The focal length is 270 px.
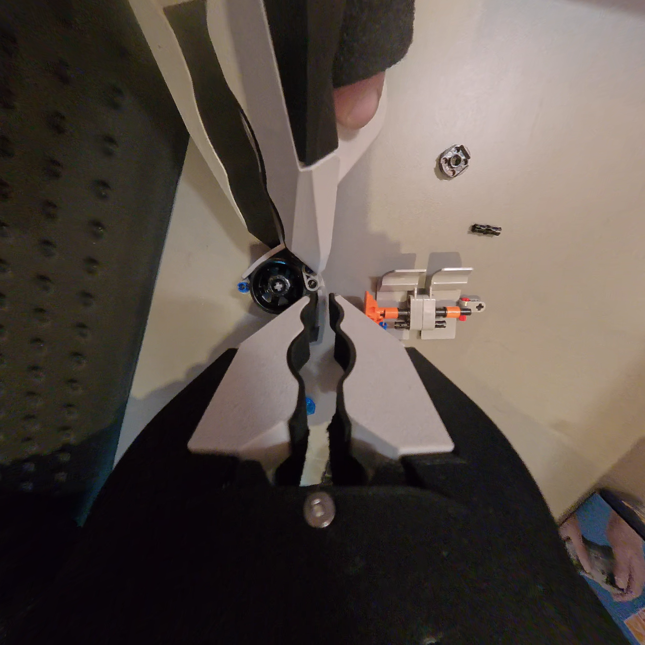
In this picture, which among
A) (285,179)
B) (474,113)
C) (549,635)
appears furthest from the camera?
(474,113)

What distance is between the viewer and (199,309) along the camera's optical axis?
0.19 metres

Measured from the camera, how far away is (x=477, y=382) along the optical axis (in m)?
0.21

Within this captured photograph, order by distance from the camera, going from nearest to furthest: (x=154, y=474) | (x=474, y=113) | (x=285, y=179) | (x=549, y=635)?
(x=549, y=635)
(x=154, y=474)
(x=285, y=179)
(x=474, y=113)

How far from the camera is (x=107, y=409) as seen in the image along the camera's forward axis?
0.20m

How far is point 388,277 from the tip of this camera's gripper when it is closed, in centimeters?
4.6

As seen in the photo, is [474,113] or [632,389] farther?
[632,389]

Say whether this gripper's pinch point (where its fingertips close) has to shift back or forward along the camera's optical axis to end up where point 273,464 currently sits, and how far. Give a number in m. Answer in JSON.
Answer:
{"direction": "back", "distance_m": 0.081}

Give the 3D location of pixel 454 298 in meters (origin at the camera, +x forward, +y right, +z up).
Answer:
(0.181, 0.088, 0.016)

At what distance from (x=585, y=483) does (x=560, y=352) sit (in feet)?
0.47

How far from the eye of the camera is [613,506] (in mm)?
228

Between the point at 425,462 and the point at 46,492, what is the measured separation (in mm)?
307

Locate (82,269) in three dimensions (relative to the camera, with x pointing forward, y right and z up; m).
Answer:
(0.157, -0.139, 0.031)

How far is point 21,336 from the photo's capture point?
170mm

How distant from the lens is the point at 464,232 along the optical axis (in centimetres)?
17.0

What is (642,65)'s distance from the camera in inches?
5.55

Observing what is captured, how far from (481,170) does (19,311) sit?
0.949 feet

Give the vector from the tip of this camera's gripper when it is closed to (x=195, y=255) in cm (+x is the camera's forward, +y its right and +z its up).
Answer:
(2.2, -8.3, 2.9)

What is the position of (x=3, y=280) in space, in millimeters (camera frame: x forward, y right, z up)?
(158, -187, 25)

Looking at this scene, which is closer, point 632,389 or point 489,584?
point 489,584

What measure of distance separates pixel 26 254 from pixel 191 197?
9.7 cm

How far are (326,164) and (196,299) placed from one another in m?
0.14

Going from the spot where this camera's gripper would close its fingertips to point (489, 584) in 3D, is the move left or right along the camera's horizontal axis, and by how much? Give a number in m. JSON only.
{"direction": "right", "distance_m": 0.025}

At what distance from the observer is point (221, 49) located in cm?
7.1

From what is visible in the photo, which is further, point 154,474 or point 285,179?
point 285,179

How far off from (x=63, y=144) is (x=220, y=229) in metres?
0.08

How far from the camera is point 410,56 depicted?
140 millimetres
